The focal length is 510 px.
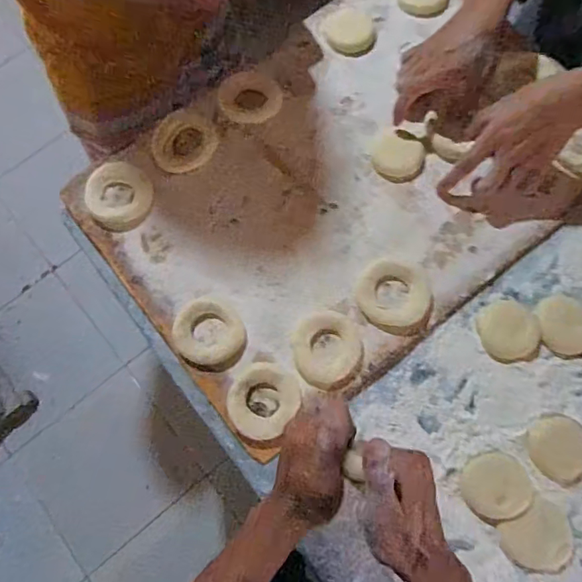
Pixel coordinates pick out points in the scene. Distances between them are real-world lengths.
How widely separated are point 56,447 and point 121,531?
0.314 m

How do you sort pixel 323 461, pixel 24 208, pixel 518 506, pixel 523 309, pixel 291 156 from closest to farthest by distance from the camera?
1. pixel 323 461
2. pixel 518 506
3. pixel 523 309
4. pixel 291 156
5. pixel 24 208

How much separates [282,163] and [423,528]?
0.437m

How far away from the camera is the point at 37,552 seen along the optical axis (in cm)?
142.8

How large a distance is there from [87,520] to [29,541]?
0.178m

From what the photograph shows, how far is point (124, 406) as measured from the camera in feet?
4.908

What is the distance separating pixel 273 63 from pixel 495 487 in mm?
573

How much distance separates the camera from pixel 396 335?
1.863 feet

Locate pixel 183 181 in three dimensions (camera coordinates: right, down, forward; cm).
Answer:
(-13.4, -13.5, 62.8)

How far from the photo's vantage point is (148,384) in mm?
1509

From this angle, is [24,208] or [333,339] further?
[24,208]

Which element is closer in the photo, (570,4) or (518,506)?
(518,506)

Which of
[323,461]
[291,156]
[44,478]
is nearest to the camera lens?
[323,461]

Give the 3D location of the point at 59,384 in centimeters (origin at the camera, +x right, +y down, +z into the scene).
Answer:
(-68.9, 27.9, 149.3)

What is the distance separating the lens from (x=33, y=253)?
5.530ft

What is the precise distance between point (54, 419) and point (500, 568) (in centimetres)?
133.6

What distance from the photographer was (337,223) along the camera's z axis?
1.984 feet

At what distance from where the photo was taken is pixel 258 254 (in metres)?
0.598

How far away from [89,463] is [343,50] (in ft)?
4.358

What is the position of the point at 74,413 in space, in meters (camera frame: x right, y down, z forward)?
(-0.643, 0.363, 1.485)

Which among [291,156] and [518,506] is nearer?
[518,506]

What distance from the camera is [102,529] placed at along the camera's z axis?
56.31 inches

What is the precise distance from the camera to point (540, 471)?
1.710 feet
